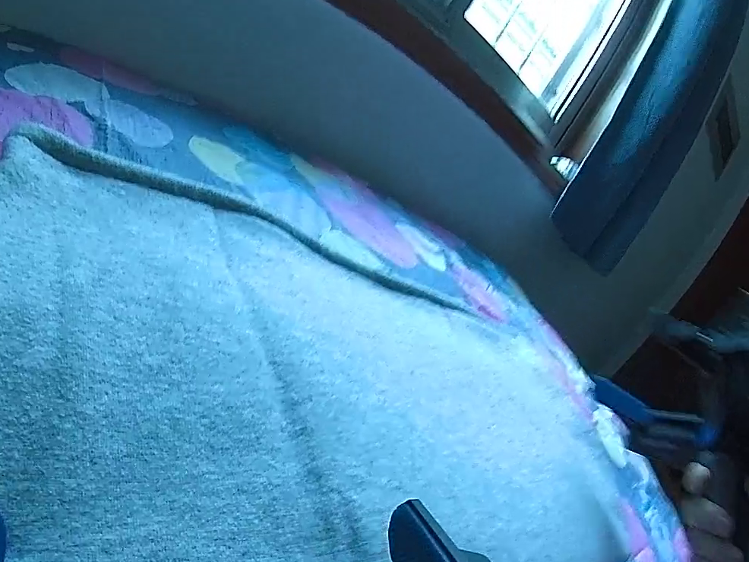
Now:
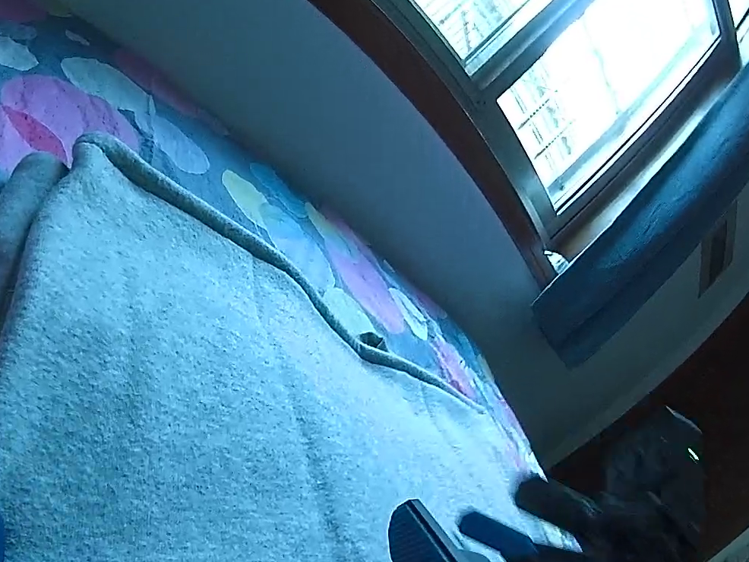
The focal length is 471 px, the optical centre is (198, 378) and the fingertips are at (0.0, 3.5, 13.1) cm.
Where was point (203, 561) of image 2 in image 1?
[145, 537]
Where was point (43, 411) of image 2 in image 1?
out of view
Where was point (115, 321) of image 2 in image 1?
[40, 298]
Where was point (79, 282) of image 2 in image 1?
out of view
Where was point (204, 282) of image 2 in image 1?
[157, 242]
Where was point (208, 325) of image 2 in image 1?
[156, 283]
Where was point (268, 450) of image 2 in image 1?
[229, 402]
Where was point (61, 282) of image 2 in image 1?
out of view
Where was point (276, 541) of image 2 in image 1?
[237, 504]
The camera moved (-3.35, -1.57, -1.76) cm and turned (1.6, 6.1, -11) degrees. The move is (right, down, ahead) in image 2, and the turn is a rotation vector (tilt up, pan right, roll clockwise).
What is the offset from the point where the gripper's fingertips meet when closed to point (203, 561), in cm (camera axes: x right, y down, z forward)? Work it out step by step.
Same point in image 1: (145, 537)
Lens distortion: small
With the camera's turn undone = (145, 537) rotated by (-1.6, -6.1, 11) degrees = (61, 537)
Shift in x = 61 - 203 = -142 px
Pixels from centre = 61 - 198 = -137 px
Depth = (focal length * move right - pixels from centre * move ahead) / shift = (471 * (-3.35) - (-137) * (-1.76)) / (-142) = (-1577.85 - 241.12) / (-142) = -1818.97 / (-142) = 12.8 cm
Right of the camera: about 0.1 cm
Down from the camera: about 5.3 cm
From the fingertips = (right, down, depth) - fingertips = (0.1, 5.3, 12.8) - (0.0, 3.5, 13.1) = (0.1, 1.8, -0.3) cm
Between the fingers? maybe
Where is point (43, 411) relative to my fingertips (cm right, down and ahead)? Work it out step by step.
Same point in image 1: out of view, so can't triangulate
Estimated depth: about 12.5 cm
Right of the camera: about -4.3 cm
Down from the camera: about 0.9 cm
From the fingertips = (right, down, depth) - fingertips = (-4.3, 0.9, 12.5) - (0.0, 3.5, 13.1) = (-4.3, -2.6, -0.6) cm
Between the fingers? no
